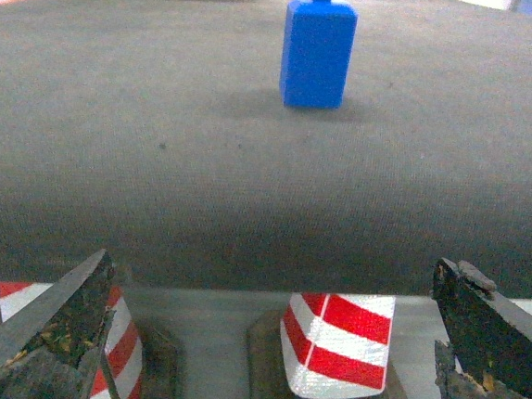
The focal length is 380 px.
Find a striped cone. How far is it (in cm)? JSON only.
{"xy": [335, 336], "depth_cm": 70.9}
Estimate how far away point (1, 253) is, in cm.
20.9
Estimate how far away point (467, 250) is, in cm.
20.8
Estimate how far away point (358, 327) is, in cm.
69.7
